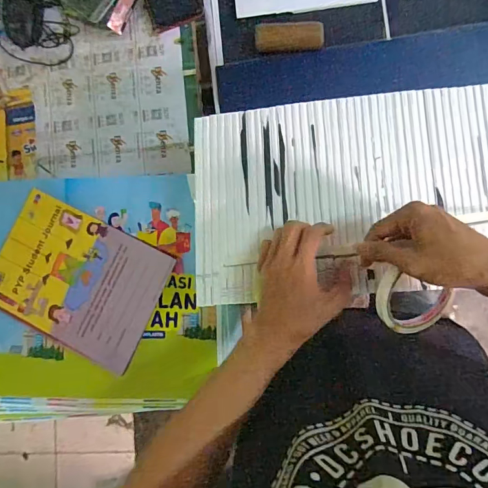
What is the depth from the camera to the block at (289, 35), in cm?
61.6
